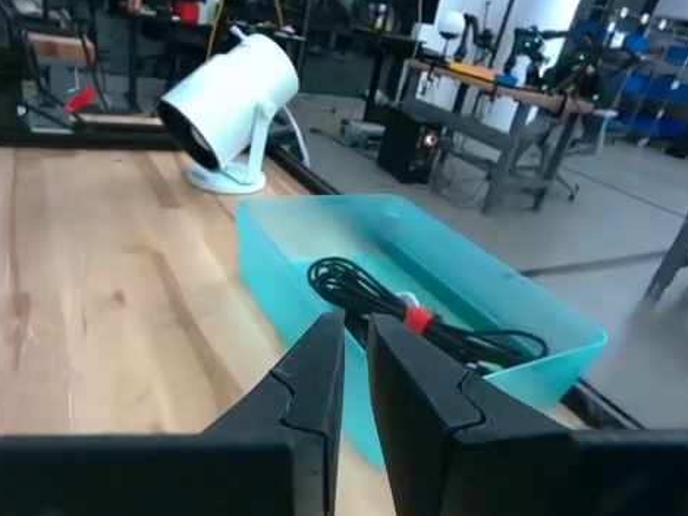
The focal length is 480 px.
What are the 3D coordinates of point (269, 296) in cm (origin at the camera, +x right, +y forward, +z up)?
(-6.0, 37.7, -3.1)

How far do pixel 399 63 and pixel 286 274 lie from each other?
4.05 meters

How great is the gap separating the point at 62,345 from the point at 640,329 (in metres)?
2.70

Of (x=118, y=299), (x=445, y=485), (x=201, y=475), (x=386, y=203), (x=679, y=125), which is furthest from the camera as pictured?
(x=679, y=125)

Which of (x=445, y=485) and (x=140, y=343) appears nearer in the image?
(x=445, y=485)

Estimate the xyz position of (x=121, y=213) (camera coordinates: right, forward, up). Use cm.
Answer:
(-23.4, 48.8, 4.7)

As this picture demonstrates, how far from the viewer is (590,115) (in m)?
3.72

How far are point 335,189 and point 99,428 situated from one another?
0.45 m

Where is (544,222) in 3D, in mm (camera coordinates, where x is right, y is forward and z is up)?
(1453, 3535, 261)

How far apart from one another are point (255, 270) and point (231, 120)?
0.763 feet

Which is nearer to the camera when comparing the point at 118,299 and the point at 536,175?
the point at 118,299

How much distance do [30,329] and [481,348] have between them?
31.4 centimetres

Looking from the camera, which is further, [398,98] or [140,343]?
[398,98]

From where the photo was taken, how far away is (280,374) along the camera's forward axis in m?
0.07

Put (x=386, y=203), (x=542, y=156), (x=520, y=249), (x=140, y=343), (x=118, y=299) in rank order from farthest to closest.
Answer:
(x=542, y=156) → (x=520, y=249) → (x=386, y=203) → (x=118, y=299) → (x=140, y=343)

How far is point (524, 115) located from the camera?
3.19 meters

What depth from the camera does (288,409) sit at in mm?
63

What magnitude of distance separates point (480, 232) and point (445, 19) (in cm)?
160.3

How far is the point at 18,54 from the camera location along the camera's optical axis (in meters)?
0.54

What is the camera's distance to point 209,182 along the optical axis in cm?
59.2

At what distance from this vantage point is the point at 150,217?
49.5 cm

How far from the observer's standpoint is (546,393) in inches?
12.78

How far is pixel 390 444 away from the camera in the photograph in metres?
0.09
